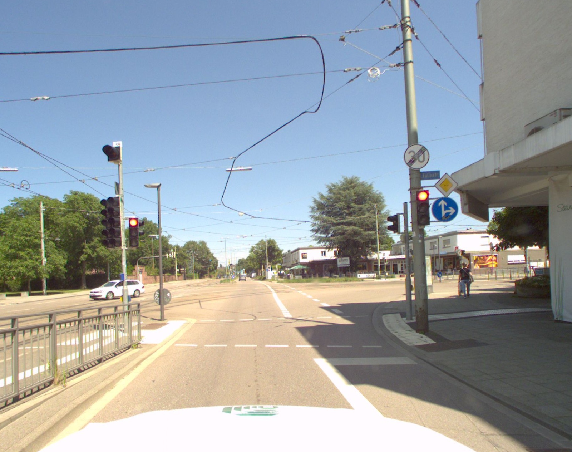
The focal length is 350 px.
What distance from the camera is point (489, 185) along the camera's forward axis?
9.46 meters

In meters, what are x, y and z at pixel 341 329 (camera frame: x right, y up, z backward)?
(1.48, -2.78, -9.36)

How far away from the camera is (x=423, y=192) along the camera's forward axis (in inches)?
339

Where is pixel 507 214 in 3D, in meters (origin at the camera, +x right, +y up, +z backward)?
(8.94, 0.34, -15.64)

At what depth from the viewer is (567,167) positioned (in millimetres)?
8150

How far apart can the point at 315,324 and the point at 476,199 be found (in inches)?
224

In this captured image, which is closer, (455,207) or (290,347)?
(290,347)

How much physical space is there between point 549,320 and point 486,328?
5.63 ft

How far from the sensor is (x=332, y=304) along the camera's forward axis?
16.1 meters

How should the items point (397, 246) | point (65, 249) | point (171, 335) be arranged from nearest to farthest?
point (171, 335)
point (65, 249)
point (397, 246)

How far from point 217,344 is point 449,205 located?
625 cm

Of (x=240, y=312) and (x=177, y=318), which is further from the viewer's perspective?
(x=240, y=312)

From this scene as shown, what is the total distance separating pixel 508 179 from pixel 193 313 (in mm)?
11096

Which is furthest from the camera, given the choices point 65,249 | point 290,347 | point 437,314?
point 65,249

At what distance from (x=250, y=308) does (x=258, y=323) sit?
4.97 m

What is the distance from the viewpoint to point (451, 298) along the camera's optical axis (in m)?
16.3

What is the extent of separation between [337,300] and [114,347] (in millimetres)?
13964

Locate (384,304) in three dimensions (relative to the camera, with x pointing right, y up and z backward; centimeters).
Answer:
(419, -343, -1537)

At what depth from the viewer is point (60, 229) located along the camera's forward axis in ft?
168

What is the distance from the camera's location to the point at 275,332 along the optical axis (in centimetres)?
882

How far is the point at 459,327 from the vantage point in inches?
343

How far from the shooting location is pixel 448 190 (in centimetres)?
890

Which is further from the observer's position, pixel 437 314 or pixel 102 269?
pixel 102 269
